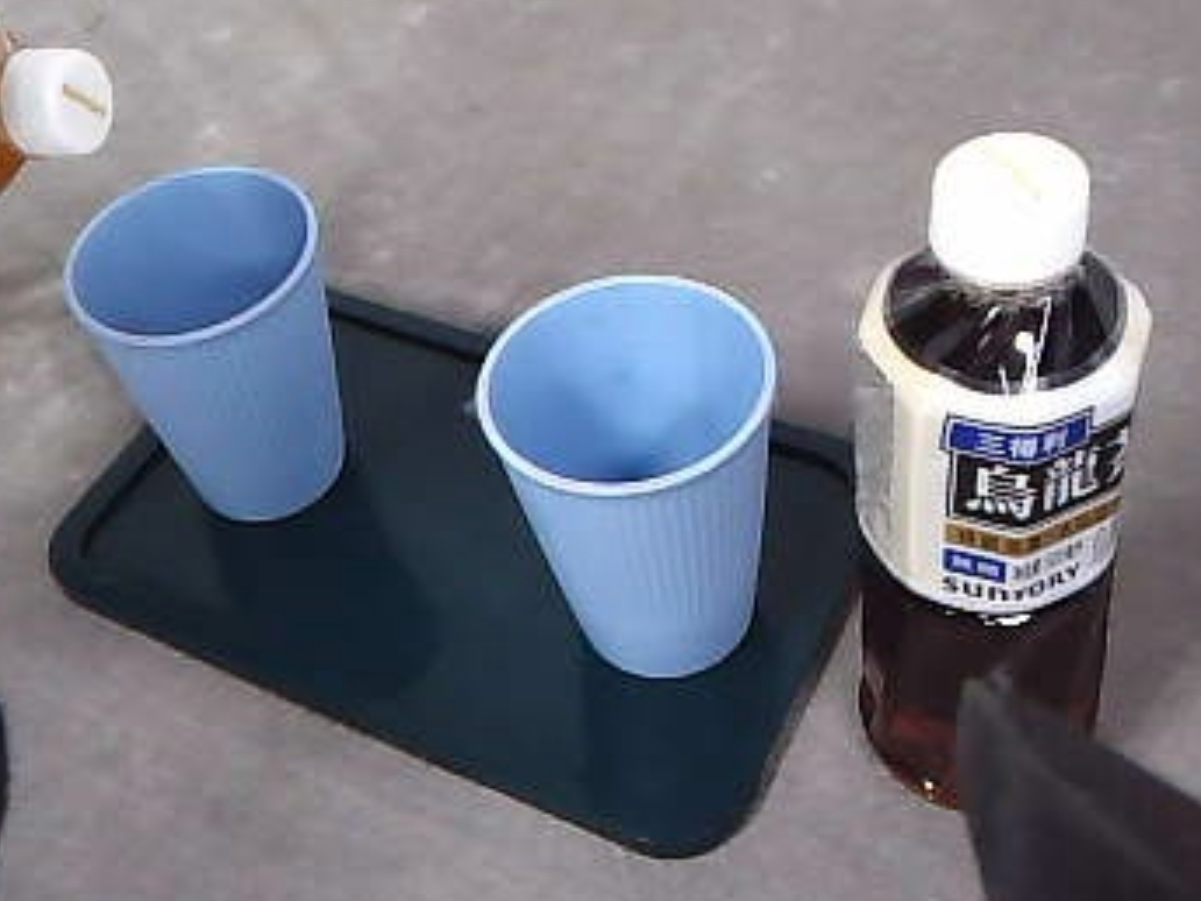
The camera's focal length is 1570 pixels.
If the cup were pushed straight toward the bottle at [1000, 343], which way would it move from the camera's view, right or left?
Right
Which has fewer pixel columns between it and the image's left edge: the cup or the bottle at [1000, 343]?
The cup
